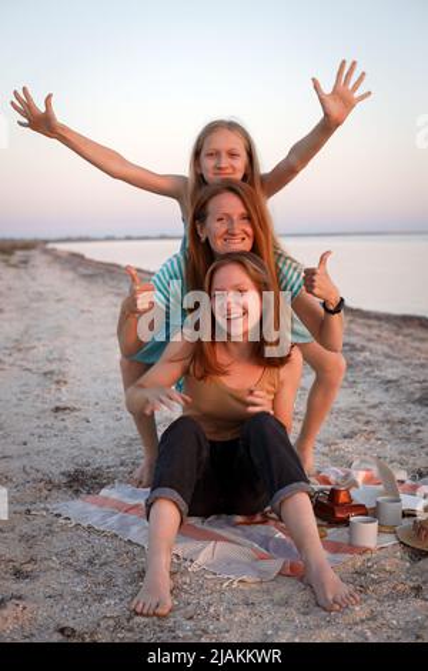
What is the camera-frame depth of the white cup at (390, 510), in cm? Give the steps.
Edges: (389, 496), (389, 527)
Real size parallel to the image plane ≈ 12.7 cm
Apparent size = 527 - 496 = 31 px
Focal length ≈ 740 px
Depth = focal length × real size / apparent size = 740 × 12.7 / 31 = 303.2 cm
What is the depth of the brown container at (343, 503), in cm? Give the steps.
Edges: (313, 507), (366, 507)
Real size parallel to the image plane ≈ 22.3 cm
Apparent size = 366 - 313 = 53 px
Depth = focal length × real size / apparent size = 740 × 22.3 / 53 = 311.4 cm
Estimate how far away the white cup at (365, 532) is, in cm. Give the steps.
Edges: (363, 516), (363, 548)
Real size parallel to the image plane ≈ 12.5 cm
Apparent size = 548 - 516 = 32 px
Depth = focal length × real size / apparent size = 740 × 12.5 / 32 = 289.1 cm
